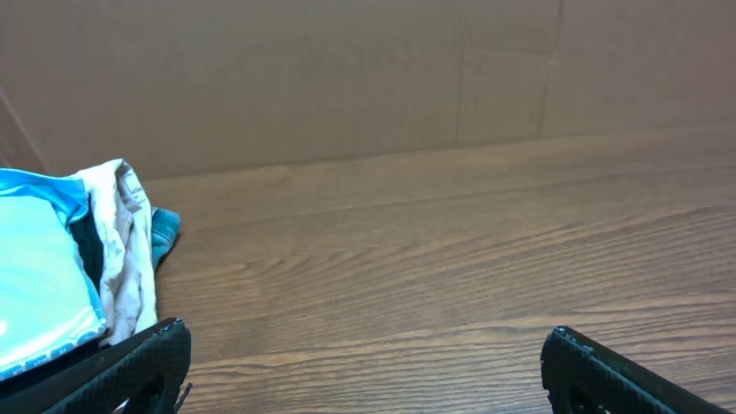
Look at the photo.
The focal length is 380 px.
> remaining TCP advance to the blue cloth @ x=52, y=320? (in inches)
About 3.7 in
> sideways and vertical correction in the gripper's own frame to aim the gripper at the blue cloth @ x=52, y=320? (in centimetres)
18.6 cm left / 8.3 cm down
